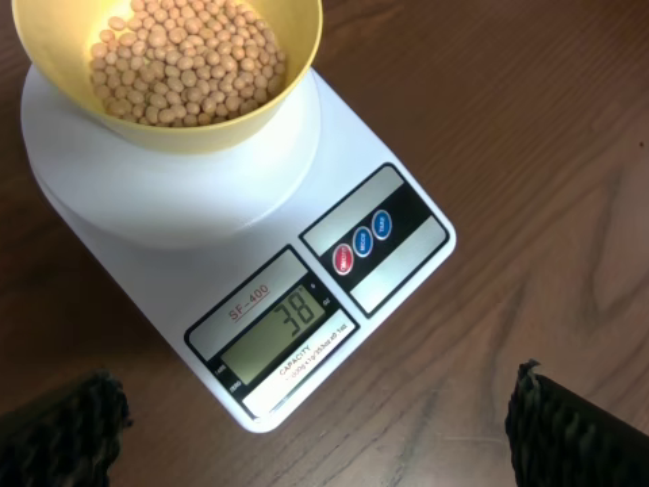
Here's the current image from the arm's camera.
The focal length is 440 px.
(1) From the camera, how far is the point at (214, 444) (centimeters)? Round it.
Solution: Approximately 21 centimeters
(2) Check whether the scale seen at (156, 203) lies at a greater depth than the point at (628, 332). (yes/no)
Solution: No
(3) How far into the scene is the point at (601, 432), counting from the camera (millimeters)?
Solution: Approximately 72 millimeters
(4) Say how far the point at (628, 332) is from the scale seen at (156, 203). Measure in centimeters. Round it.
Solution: Approximately 28 centimeters
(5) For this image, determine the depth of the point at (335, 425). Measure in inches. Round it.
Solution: Approximately 9 inches
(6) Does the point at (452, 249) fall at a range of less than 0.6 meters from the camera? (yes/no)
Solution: Yes
